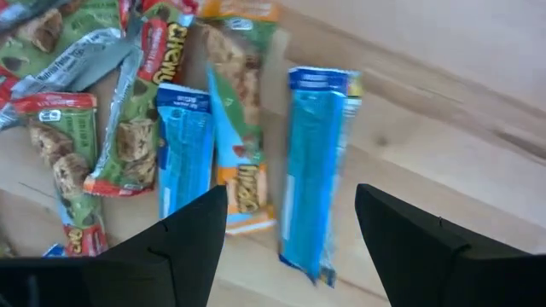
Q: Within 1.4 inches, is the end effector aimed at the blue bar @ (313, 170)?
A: Yes.
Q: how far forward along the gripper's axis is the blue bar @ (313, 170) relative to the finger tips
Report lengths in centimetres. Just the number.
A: 4.2
